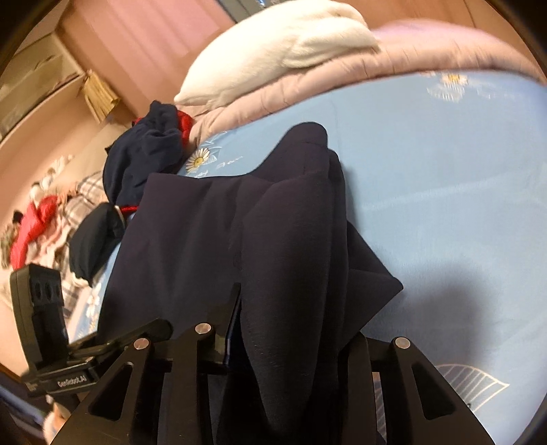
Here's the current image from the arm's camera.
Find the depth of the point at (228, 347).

About 7.0 centimeters.

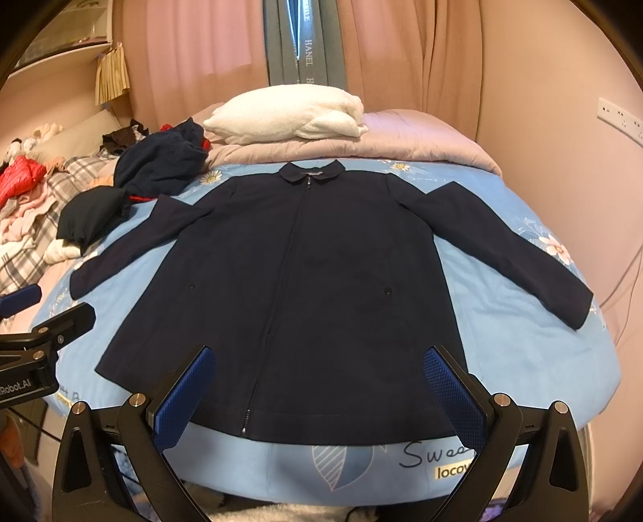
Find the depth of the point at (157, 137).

About 57.0 centimeters.

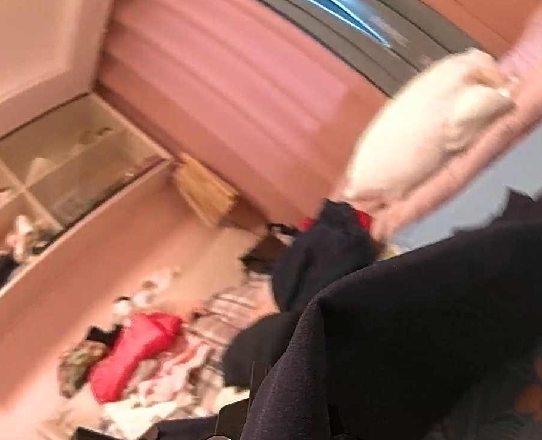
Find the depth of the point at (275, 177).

About 189.8 centimeters.

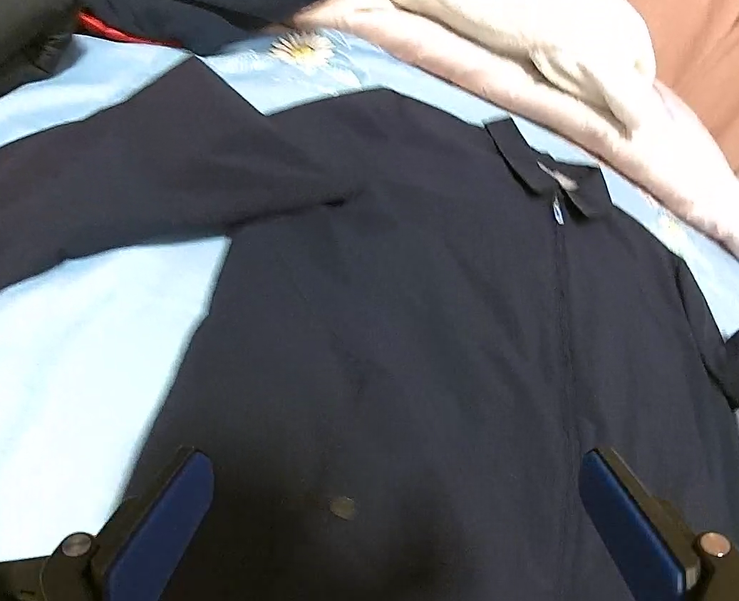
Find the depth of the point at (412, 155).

About 40.2 centimeters.

